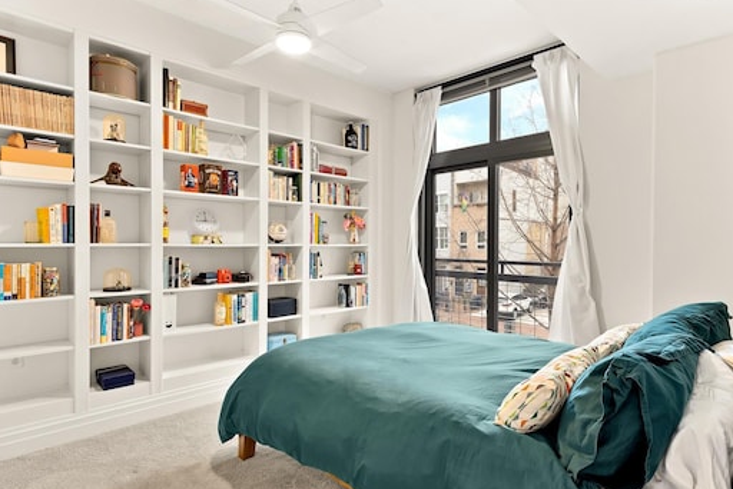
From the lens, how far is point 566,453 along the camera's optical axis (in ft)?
4.41

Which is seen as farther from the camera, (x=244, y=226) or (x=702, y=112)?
(x=244, y=226)

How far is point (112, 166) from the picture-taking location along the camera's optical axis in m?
3.08

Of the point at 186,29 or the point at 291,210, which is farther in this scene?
the point at 291,210

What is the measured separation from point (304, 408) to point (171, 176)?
2.37 m

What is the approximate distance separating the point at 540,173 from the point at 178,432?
341 cm

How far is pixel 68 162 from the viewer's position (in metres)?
2.79

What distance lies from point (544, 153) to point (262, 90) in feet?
7.93

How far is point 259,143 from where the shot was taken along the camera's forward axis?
3.82 metres

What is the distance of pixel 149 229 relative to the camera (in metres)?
3.22

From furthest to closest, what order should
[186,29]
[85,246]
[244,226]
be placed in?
[244,226], [186,29], [85,246]

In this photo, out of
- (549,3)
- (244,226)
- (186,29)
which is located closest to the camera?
(549,3)

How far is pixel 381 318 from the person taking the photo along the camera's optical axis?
4.89 metres

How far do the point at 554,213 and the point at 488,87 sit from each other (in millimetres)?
1278

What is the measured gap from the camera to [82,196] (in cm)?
286

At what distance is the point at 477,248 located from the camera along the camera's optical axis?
172 inches

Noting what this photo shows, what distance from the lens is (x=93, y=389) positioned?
302cm

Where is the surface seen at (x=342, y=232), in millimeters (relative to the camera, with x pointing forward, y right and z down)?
(4778, -250, -125)

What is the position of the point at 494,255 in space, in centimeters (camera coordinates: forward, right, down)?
(419, 115, 10)

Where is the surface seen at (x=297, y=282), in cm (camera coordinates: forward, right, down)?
(418, -64, 35)

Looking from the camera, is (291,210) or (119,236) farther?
(291,210)

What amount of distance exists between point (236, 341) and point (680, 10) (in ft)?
12.5

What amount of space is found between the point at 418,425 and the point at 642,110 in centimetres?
294
